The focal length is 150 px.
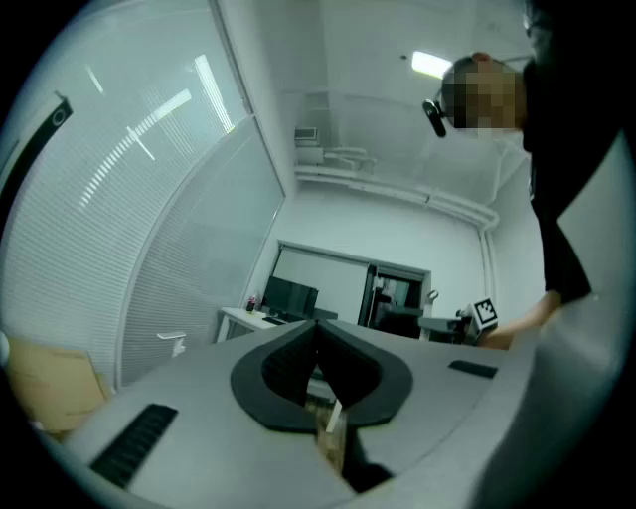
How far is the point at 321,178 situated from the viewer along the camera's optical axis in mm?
2108

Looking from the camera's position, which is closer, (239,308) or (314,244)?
(239,308)

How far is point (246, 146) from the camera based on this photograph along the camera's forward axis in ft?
3.639

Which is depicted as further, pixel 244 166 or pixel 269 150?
pixel 269 150

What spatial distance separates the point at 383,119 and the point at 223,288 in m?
2.849

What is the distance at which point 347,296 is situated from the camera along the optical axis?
1.867 metres

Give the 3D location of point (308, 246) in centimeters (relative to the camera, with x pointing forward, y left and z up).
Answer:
(202.3, 10.5, 7.0)

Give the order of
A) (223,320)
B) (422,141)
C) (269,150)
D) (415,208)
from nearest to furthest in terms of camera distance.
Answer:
(223,320) → (269,150) → (422,141) → (415,208)

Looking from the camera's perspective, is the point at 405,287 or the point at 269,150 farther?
the point at 405,287

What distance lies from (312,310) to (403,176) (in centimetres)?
237.8

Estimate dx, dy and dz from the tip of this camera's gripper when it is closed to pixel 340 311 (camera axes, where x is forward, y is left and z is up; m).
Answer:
(1.692, -0.295, -0.712)

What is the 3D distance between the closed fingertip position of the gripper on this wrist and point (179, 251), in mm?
1131

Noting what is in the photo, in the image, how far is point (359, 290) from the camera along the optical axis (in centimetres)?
188.5

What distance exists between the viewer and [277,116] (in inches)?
51.70

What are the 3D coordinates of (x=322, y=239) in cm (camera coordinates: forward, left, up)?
(204.2, -8.4, 16.6)

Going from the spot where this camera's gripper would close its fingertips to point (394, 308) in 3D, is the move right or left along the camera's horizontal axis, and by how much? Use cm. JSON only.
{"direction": "right", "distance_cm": 82.4}

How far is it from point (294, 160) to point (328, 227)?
1114 mm

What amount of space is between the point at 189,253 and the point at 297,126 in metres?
2.105

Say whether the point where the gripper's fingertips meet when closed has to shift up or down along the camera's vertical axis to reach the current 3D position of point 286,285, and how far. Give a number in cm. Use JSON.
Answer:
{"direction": "down", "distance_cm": 34.4}

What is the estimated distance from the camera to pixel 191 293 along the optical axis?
0.915 meters

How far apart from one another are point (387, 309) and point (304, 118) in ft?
9.297

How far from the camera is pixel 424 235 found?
6.380 ft

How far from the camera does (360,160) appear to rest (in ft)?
6.266

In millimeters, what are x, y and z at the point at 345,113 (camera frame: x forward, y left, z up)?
(1682, -416, 1972)

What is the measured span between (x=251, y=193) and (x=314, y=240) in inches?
39.52

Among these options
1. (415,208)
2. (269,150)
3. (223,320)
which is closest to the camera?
(223,320)

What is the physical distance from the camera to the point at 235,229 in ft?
4.185
